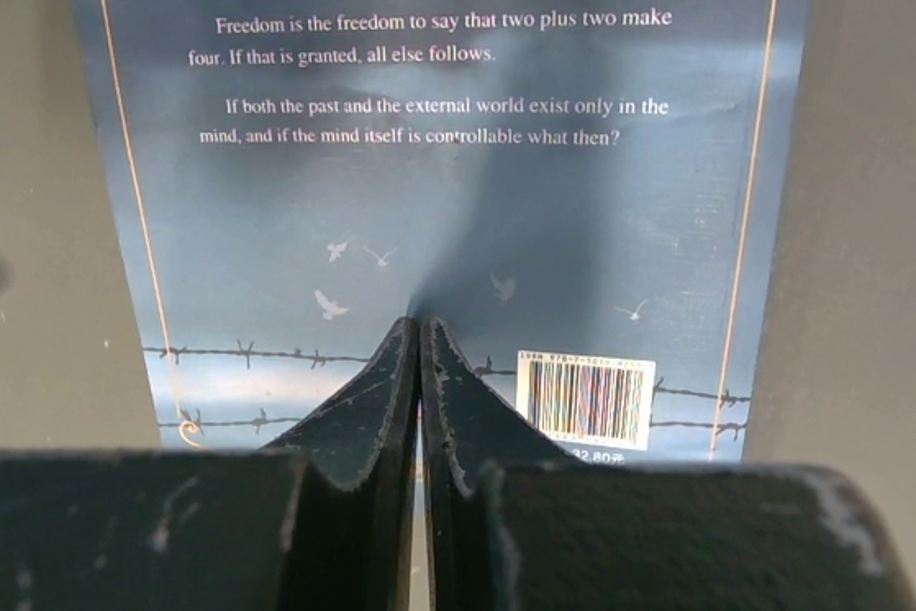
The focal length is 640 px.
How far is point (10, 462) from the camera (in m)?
0.034
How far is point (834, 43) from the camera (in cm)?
12.7
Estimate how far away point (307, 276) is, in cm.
14.8
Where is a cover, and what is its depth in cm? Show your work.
Pixel: (466, 84)
Edges: (104, 154), (785, 154)
Apparent size = 785 − 104 = 681 px
Real size ≈ 14.3 cm
Depth = focal length × real size / apparent size = 640 × 14.3 / 681 = 13.4 cm
